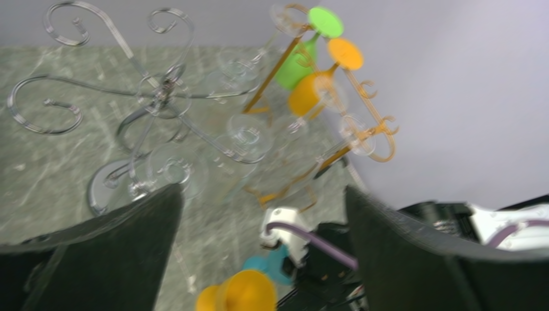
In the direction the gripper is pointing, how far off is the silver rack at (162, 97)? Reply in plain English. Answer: Close to 0.155 meters.
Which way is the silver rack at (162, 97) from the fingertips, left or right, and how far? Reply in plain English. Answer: Probably 0.115 meters left.
